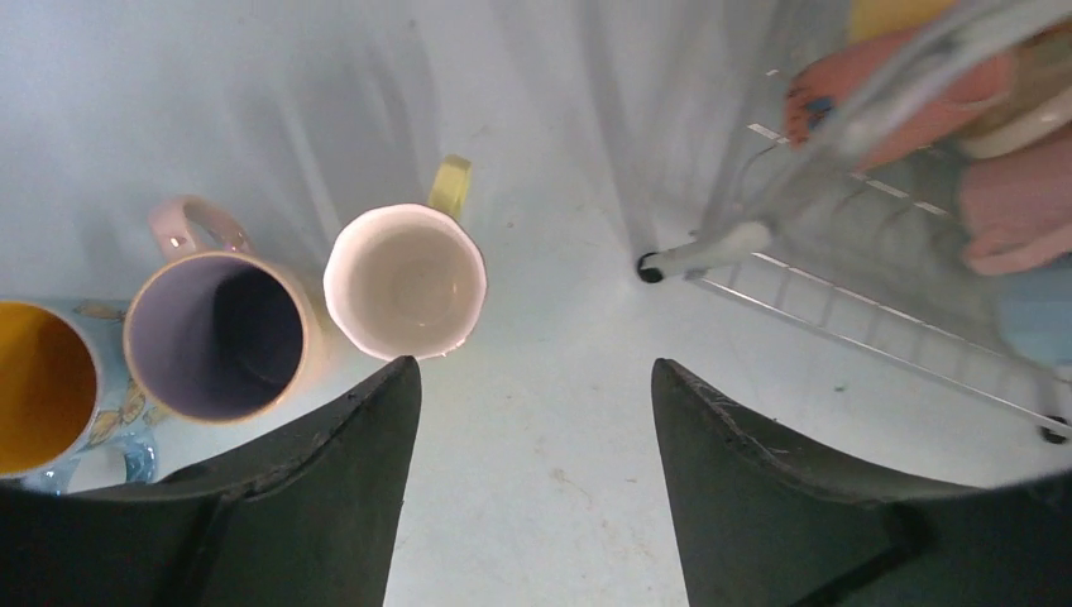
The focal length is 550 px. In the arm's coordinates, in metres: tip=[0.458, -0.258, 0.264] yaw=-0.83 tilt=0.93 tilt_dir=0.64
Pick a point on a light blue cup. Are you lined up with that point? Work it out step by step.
Light blue cup: pixel (124, 417)
Where the gripper would land if it went straight down: (490, 344)
Offset right in the picture ≈ -0.195 m
Offset up in the picture ≈ -0.034 m
Picture right, in the arm's axes = (cos(yaw), sin(yaw)) = (cos(-0.83), sin(-0.83)) = (0.675, -0.738)
Picture up, in the arm's axes = (-sin(yaw), cos(yaw)) = (0.738, 0.675)
Move = offset right × picture right + offset up × picture up = -0.195 × (0.675, -0.738) + (-0.034) × (0.738, 0.675) = (-0.157, 0.121) m
Target = tip + move = (0.458, -0.258) + (-0.157, 0.121) = (0.301, -0.137) m
Length of the move = √((-0.157)² + 0.121²) = 0.198 m
Lined up (within 0.02 m)? 0.198 ≥ 0.02, so no
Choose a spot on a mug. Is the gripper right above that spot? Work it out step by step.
Mug: pixel (403, 275)
Where the gripper would land if it went straight down: (490, 344)
Offset right in the picture ≈ -0.053 m
Offset up in the picture ≈ 0.042 m
Picture right, in the arm's axes = (cos(yaw), sin(yaw)) = (cos(-0.83), sin(-0.83)) = (0.675, -0.738)
Picture up, in the arm's axes = (-sin(yaw), cos(yaw)) = (0.738, 0.675)
Move = offset right × picture right + offset up × picture up = -0.053 × (0.675, -0.738) + 0.042 × (0.738, 0.675) = (-0.005, 0.067) m
Target = tip + move = (0.458, -0.258) + (-0.005, 0.067) = (0.453, -0.191) m
Length of the move = √((-0.005)² + 0.067²) = 0.067 m
Lined up (within 0.02 m)? 0.067 ≥ 0.02, so no
